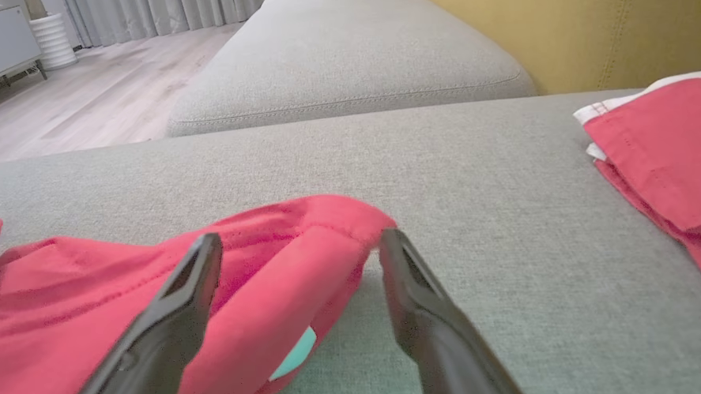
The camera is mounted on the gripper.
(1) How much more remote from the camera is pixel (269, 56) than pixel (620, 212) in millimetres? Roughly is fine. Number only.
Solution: 437
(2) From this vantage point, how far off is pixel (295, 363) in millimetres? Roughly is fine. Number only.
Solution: 153
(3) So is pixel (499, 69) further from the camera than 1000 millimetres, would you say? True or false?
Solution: false
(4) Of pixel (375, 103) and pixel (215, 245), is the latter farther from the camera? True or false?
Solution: false
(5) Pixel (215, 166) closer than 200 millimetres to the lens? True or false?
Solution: false
